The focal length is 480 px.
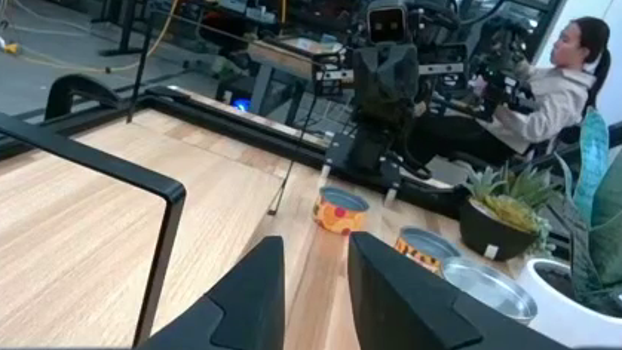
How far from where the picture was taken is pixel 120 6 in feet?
13.724

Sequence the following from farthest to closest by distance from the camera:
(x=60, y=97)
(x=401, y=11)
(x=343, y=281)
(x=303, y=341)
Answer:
(x=60, y=97) > (x=401, y=11) > (x=343, y=281) > (x=303, y=341)

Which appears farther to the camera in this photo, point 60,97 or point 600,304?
point 60,97

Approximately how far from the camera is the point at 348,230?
0.582m

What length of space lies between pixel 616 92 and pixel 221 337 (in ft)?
15.221

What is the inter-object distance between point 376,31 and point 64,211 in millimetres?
423

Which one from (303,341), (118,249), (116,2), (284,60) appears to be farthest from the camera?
(116,2)

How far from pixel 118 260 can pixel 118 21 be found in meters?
4.464

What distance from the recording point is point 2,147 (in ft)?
1.508

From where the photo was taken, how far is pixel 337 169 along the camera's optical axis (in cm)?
76.6

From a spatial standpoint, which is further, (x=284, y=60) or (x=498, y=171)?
(x=284, y=60)

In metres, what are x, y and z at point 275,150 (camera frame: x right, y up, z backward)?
(-0.060, 0.040, -0.779)

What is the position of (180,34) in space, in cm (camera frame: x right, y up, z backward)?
(-104.8, 112.2, -375.1)

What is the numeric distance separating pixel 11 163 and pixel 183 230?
0.742 feet

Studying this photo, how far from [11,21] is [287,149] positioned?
449.3cm

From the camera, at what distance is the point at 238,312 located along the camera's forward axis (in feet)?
0.223

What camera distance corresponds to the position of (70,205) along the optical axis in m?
0.347

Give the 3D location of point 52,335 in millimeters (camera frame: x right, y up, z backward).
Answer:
(-133, -83, -235)

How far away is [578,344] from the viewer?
441 millimetres

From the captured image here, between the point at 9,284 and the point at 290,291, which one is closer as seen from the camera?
the point at 9,284

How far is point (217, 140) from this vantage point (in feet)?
2.416

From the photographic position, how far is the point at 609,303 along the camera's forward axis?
0.463 metres

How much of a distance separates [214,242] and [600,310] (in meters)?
0.359
